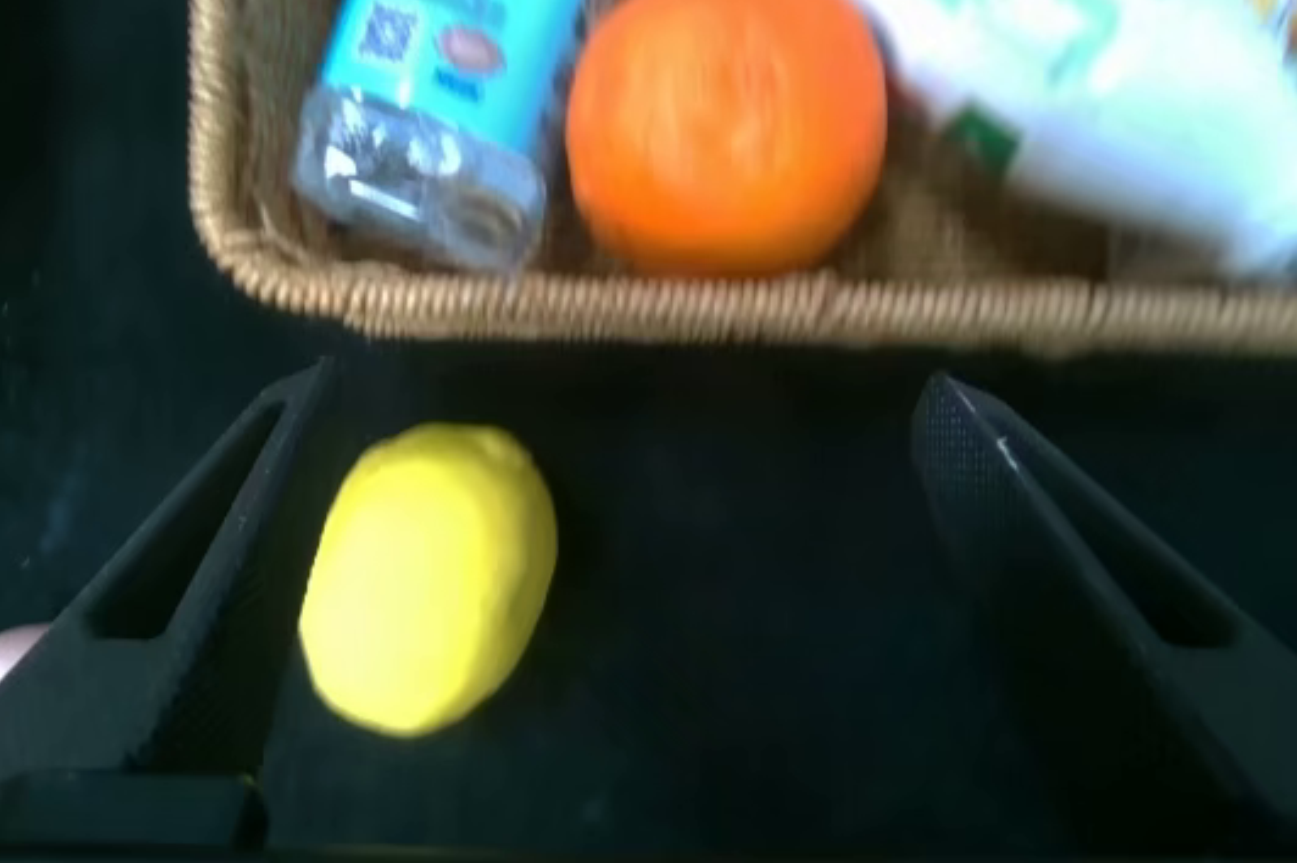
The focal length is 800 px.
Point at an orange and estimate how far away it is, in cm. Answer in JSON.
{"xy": [725, 132], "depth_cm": 15.5}
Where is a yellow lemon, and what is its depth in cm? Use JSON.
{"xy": [432, 571], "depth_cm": 18.2}
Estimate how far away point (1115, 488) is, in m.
0.225
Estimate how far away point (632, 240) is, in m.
0.170
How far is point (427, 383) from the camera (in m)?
0.232
